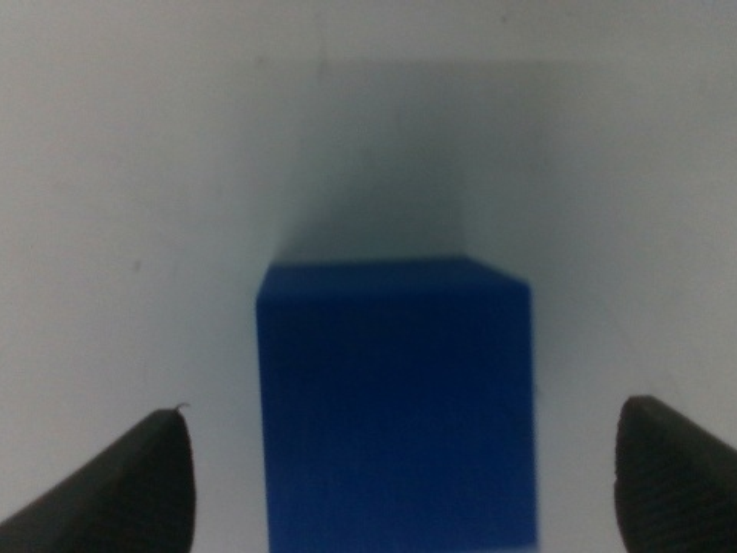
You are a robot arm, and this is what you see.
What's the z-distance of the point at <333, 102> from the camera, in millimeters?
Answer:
roughly 166 millimetres
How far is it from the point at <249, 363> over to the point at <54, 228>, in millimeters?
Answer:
roughly 55 millimetres
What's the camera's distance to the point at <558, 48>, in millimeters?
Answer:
roughly 169 millimetres
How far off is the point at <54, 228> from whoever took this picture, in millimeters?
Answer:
roughly 163 millimetres
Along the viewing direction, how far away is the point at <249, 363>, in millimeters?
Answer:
roughly 172 millimetres
